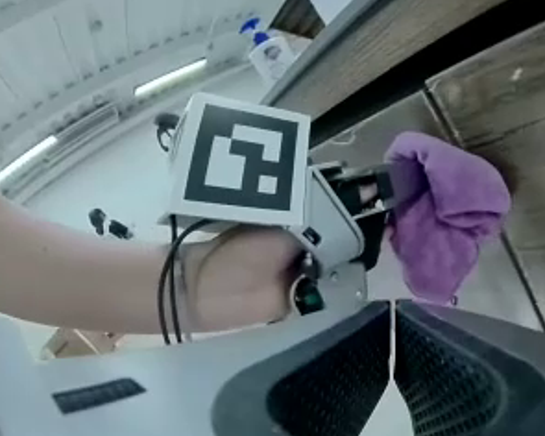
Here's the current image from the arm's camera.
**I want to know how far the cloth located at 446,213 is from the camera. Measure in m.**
0.18 m

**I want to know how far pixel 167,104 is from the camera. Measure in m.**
4.78 m

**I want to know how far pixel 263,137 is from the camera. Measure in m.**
0.15 m

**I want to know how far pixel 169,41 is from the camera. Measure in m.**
3.65 m

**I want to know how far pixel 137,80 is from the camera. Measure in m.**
3.80 m

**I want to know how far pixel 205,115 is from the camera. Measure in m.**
0.14 m

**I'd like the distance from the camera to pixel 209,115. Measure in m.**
0.14 m

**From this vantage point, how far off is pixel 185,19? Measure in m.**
3.33 m

